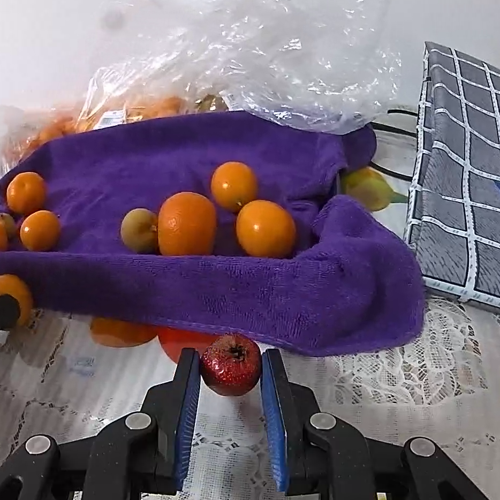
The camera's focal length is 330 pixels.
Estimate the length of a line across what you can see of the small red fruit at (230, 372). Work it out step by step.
True size ≈ 2.3 cm
Edge pixels: (230, 333), (230, 395)
Size in pixels = 395 − 333 = 62 px
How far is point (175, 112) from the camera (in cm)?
36.2
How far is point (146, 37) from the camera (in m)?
0.350
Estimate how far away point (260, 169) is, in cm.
25.9
